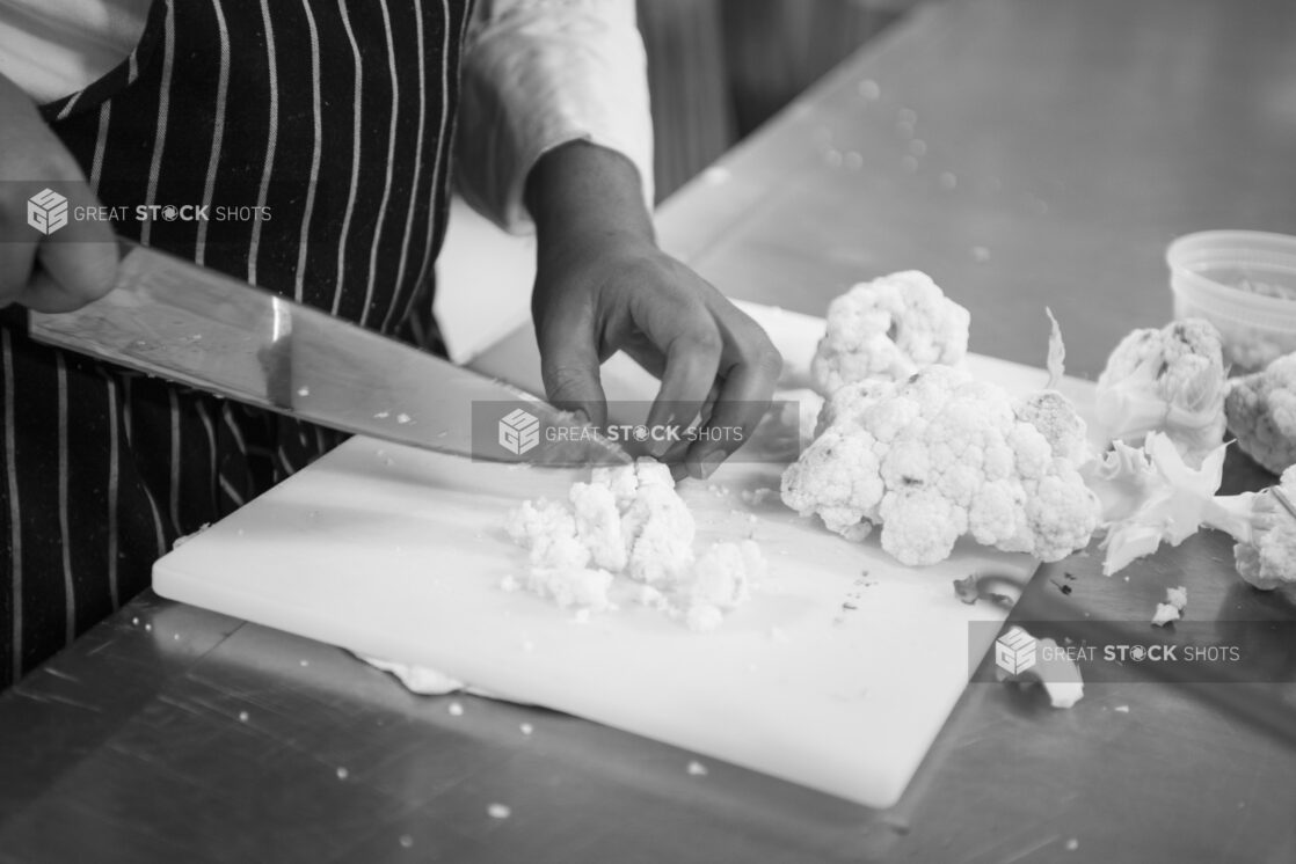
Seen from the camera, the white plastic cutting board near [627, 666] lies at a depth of 79 centimeters.
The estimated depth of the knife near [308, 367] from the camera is 86 centimeters.
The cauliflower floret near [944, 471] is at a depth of 85 centimeters.
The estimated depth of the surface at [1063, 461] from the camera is 85 centimeters.
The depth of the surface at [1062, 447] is 86 centimeters.
